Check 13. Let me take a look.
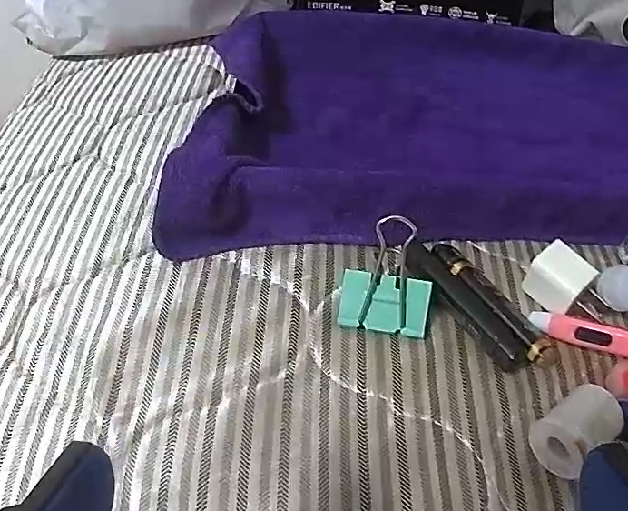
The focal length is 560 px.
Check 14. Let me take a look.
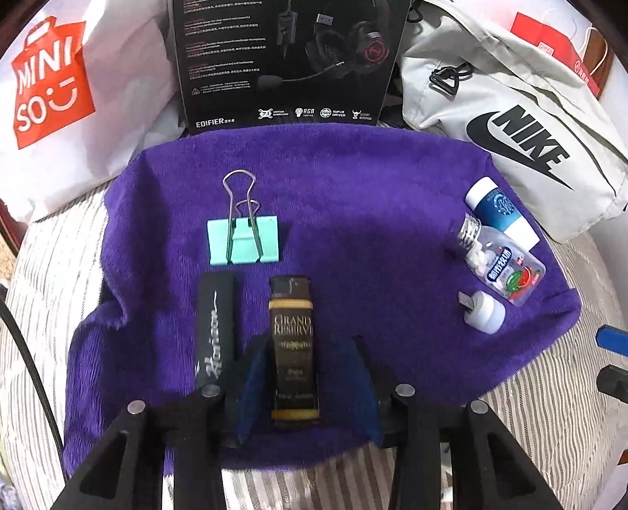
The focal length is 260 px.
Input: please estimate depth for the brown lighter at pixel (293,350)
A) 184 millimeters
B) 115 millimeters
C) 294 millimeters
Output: B
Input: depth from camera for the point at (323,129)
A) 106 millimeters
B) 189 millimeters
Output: B
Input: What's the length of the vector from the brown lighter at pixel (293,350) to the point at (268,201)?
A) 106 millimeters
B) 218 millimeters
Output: A
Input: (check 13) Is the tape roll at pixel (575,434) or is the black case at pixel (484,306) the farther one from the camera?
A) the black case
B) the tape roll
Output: A
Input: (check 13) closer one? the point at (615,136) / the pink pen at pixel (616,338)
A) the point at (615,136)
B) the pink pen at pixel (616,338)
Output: B
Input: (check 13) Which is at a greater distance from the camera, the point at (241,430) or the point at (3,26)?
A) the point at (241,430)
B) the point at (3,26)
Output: B
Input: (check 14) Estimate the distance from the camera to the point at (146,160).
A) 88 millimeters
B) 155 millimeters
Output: B
